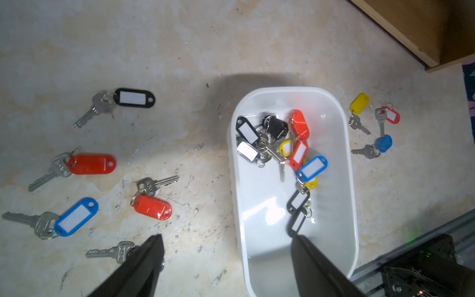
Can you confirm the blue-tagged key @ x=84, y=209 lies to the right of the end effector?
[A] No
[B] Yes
A
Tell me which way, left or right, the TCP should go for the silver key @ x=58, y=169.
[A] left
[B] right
A
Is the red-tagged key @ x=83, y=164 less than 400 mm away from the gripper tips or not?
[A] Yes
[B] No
A
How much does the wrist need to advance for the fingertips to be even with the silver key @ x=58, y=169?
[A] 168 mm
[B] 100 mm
B
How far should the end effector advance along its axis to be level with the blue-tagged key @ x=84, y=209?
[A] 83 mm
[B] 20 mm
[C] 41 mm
A
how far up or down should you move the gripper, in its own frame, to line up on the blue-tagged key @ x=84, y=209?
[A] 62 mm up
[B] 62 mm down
B
